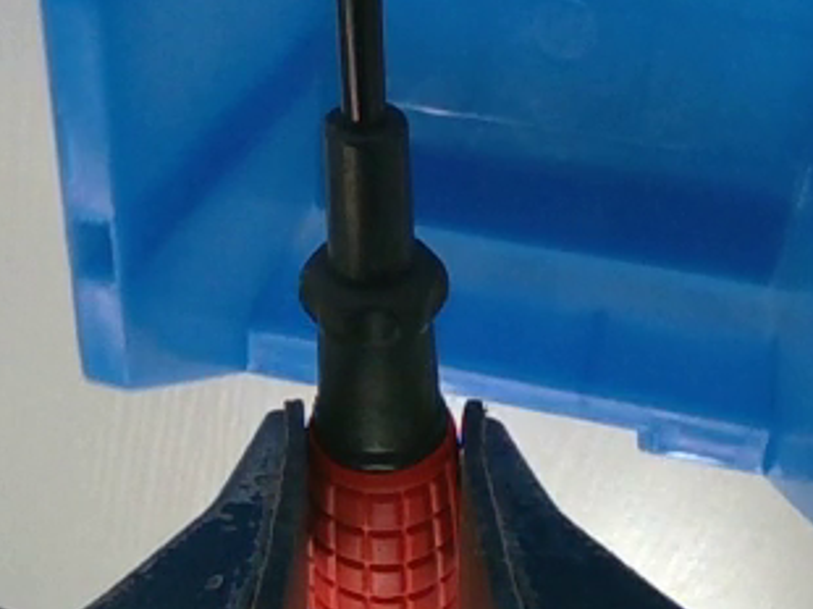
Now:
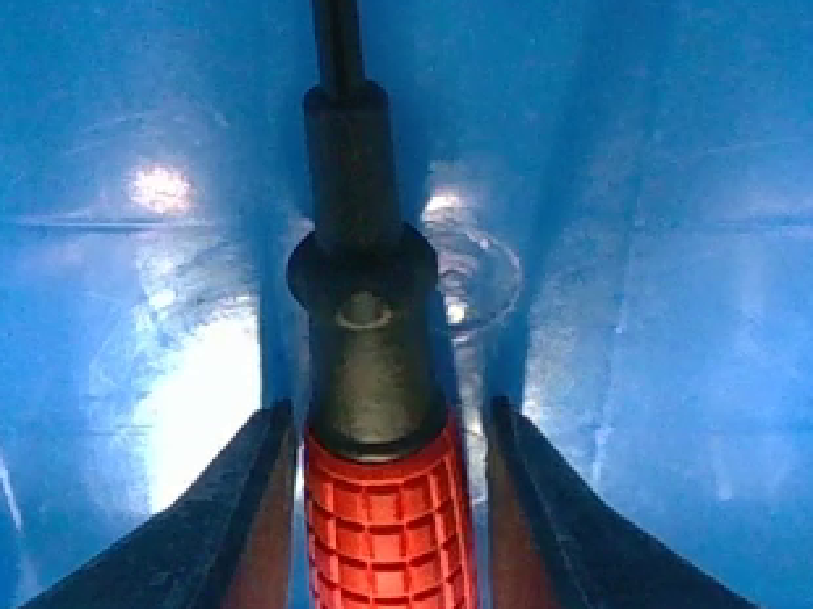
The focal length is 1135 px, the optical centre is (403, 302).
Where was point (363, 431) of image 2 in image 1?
moved
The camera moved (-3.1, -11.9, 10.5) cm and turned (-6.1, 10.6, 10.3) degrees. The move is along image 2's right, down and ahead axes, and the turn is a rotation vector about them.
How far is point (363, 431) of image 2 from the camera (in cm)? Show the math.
Same point in image 1: it moved, so can't triangulate
Depth by eye ~ 13.4 cm
